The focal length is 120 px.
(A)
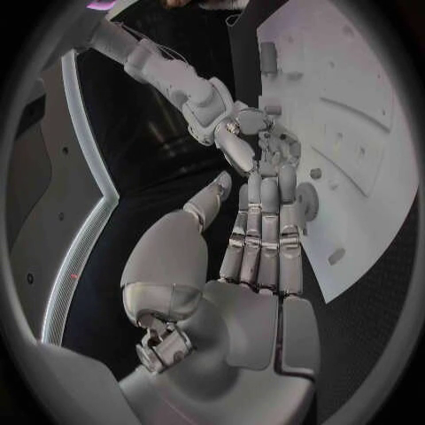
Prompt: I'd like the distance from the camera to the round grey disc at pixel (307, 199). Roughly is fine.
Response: About 175 mm

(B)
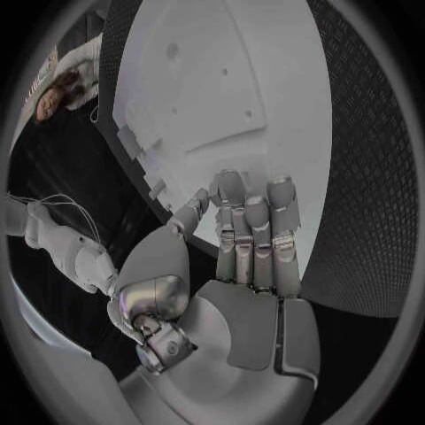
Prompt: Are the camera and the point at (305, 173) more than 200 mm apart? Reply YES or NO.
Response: NO

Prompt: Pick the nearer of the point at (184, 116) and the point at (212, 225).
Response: The point at (184, 116)

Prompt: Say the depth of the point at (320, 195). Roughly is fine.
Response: About 85 mm

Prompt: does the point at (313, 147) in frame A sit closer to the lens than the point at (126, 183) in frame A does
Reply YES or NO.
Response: YES

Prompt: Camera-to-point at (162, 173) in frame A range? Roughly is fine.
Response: About 1229 mm

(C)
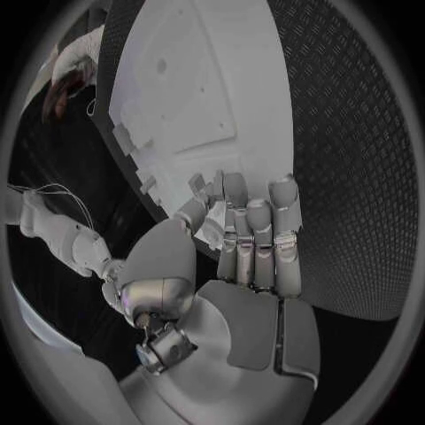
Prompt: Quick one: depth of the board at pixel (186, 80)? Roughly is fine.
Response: About 84 mm

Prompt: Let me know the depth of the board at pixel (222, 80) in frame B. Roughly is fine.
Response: About 69 mm

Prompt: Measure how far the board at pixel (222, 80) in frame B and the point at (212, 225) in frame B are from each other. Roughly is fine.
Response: About 215 mm

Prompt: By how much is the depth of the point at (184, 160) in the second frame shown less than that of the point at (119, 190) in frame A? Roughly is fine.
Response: 1052 mm

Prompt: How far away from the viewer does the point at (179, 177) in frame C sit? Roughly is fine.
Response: About 196 mm

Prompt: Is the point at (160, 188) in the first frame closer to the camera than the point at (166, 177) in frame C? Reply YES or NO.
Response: NO

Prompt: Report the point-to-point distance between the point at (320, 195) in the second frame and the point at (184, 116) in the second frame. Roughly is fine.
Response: About 150 mm

